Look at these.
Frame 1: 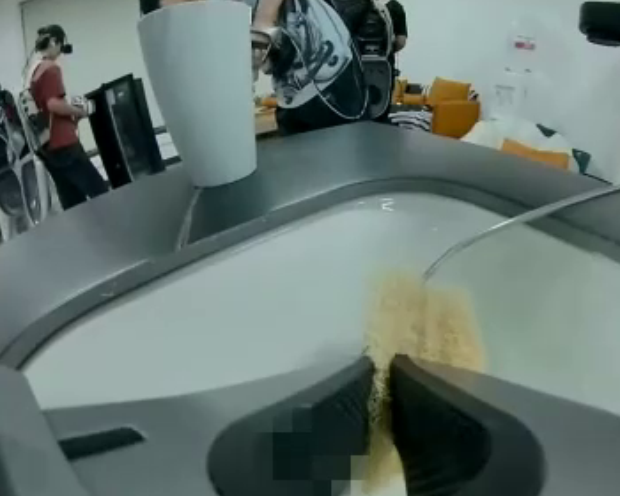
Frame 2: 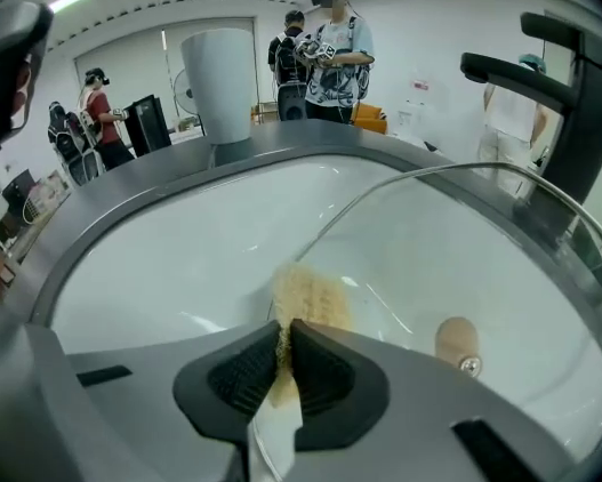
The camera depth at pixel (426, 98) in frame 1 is 2.57 metres.
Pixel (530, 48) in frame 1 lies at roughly 1.27 metres from the camera.
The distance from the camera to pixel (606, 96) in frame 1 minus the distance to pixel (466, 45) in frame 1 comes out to -0.92 metres.
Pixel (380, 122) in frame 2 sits 2.17 metres from the camera.
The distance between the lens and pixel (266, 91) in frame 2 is 2.86 metres.
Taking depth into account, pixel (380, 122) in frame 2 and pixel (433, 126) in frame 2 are 0.81 metres apart.
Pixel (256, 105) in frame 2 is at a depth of 3.04 metres.
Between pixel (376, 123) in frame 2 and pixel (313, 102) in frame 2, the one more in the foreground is pixel (313, 102) in frame 2.
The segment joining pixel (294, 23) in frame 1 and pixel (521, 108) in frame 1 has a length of 2.03 metres.
